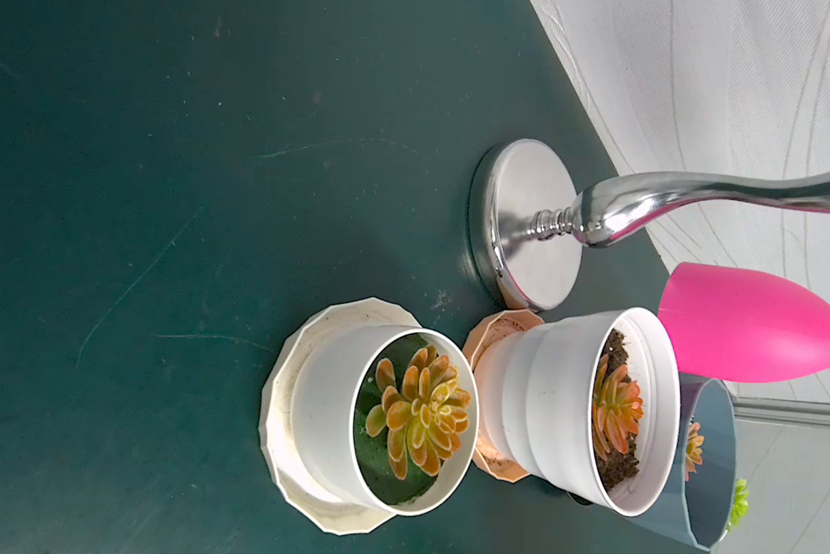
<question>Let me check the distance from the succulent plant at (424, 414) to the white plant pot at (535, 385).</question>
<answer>They're about 4 inches apart.</answer>
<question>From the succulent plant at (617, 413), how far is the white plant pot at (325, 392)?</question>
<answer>The distance is about 8 inches.</answer>
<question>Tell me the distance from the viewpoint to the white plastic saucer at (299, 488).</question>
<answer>The depth is 10 inches.</answer>
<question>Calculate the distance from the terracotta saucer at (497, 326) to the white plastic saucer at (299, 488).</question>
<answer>Around 8 inches.</answer>
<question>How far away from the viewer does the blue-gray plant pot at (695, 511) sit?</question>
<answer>17 inches.</answer>
